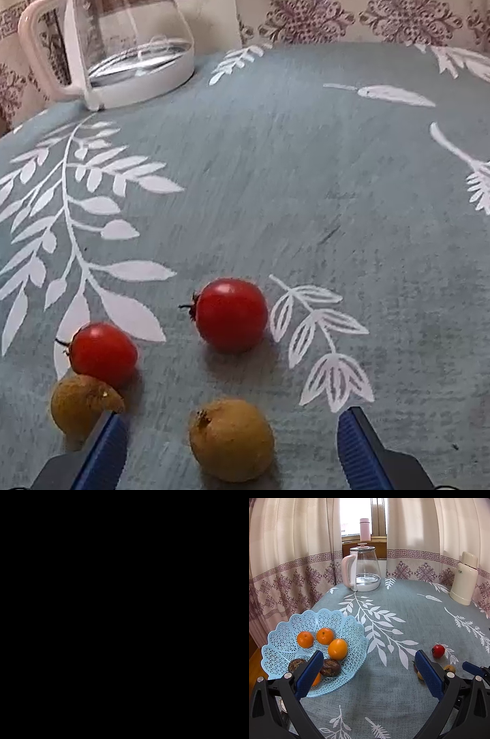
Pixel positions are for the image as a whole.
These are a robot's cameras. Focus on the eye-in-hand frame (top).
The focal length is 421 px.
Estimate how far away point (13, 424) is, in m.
0.160
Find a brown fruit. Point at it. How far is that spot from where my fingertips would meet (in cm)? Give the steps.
Where the fingertips would meet: pixel (235, 423), depth ≈ 12.9 cm
Brown fruit: pixel (230, 439), depth ≈ 12.2 cm
Ahead = object depth - fingertip depth = 12.2 - 12.9 = -0.7 cm
Right of the fingertips ≈ -0.2 cm
Down from the fingertips ≈ 0.3 cm
Straight-line distance = sqrt(ahead^2 + right^2 + down^2) = sqrt((-0.7)^2 + (-0.2)^2 + 0.3^2) = 0.8 cm
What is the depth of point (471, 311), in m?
0.161
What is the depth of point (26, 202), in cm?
30.3
